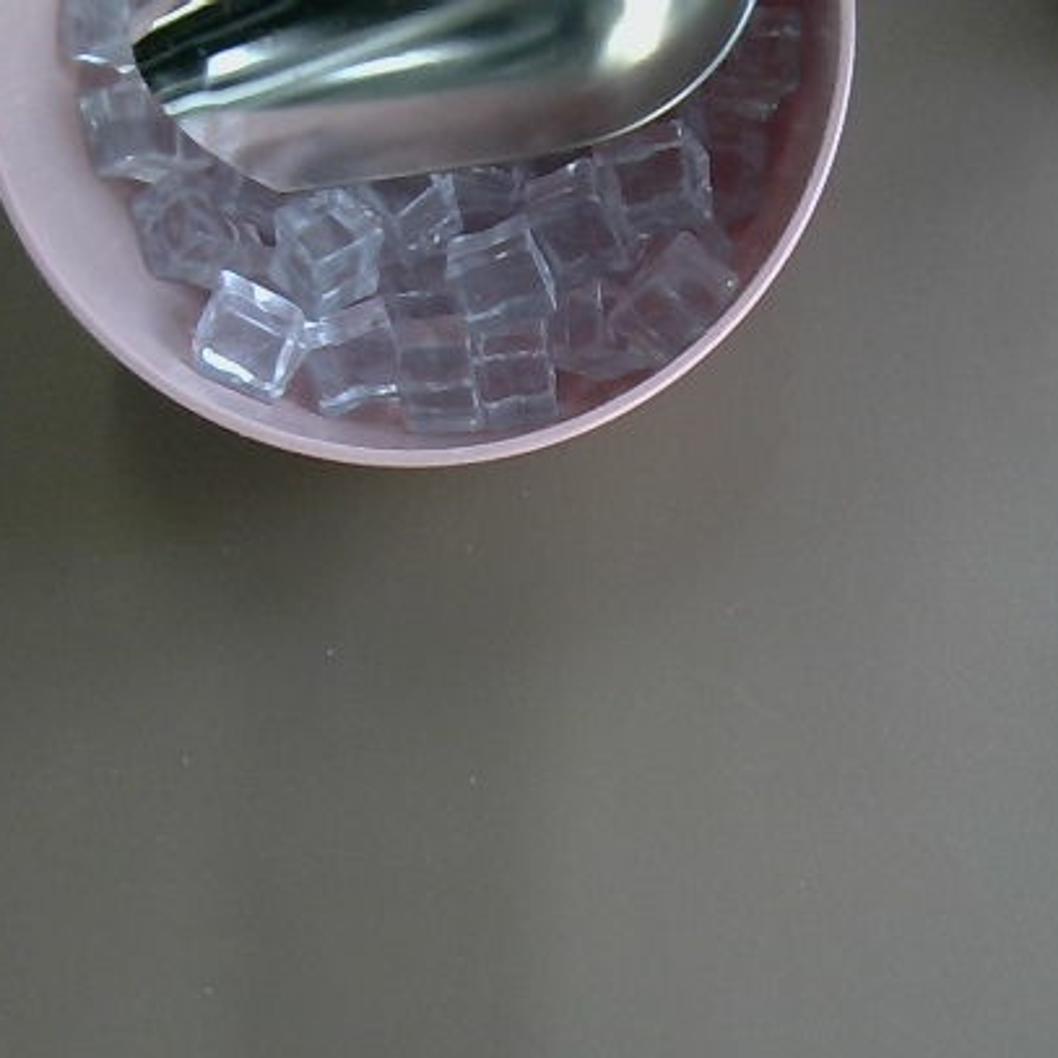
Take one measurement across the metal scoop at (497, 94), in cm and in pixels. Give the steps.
Physical span: about 13.0 cm
Edges: (154, 94), (684, 94)
Span in the image = 684 - 154 = 530 px
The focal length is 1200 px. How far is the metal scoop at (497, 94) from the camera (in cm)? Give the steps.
Distance = focal length * physical span / span in the image = 1200 * 13.0 / 530 = 29.4 cm
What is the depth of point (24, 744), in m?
0.365
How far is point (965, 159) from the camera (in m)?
0.368
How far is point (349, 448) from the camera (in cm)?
27.2
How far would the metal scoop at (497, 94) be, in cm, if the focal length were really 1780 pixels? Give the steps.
Distance = focal length * physical span / span in the image = 1780 * 13.0 / 530 = 43.7 cm
